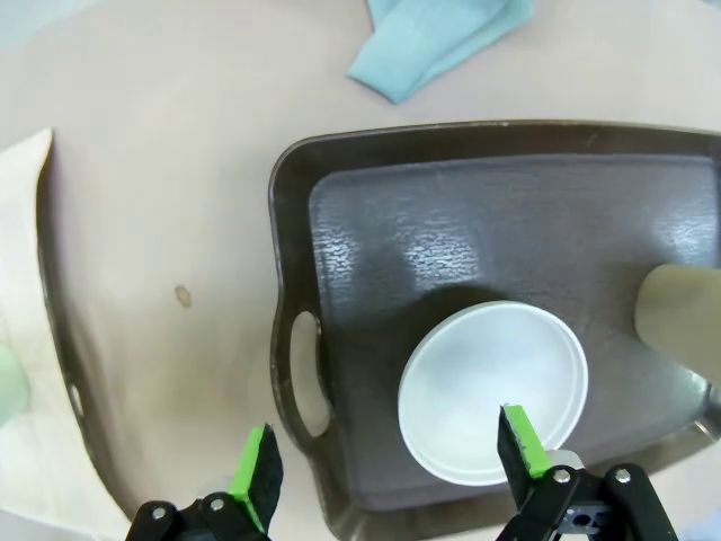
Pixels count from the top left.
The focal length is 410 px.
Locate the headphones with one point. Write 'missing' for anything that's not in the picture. missing
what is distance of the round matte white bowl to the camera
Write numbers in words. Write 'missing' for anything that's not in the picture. nine inches
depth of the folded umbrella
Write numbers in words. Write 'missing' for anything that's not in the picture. missing
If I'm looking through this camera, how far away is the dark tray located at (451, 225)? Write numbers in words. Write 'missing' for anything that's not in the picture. ten inches
